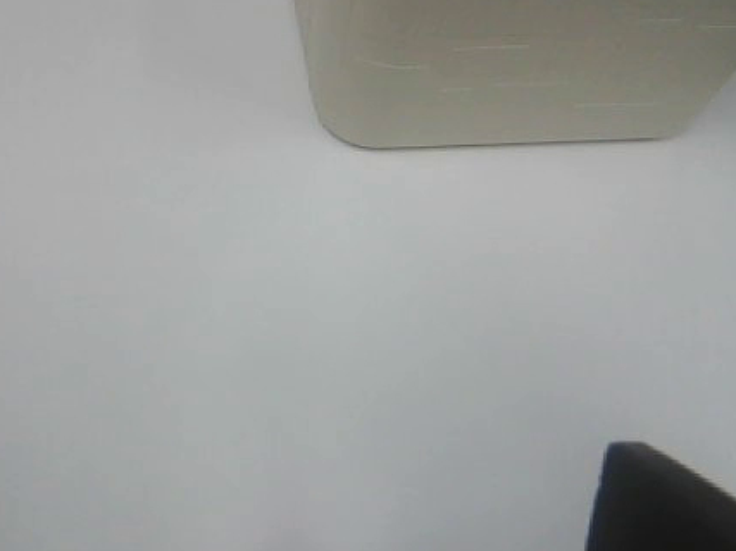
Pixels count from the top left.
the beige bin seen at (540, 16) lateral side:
Right
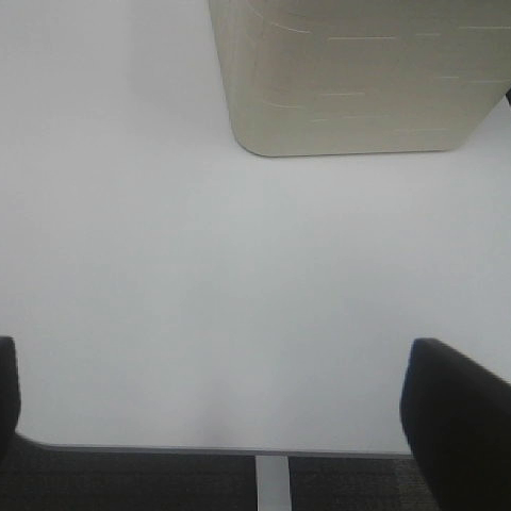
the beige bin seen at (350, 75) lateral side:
Right
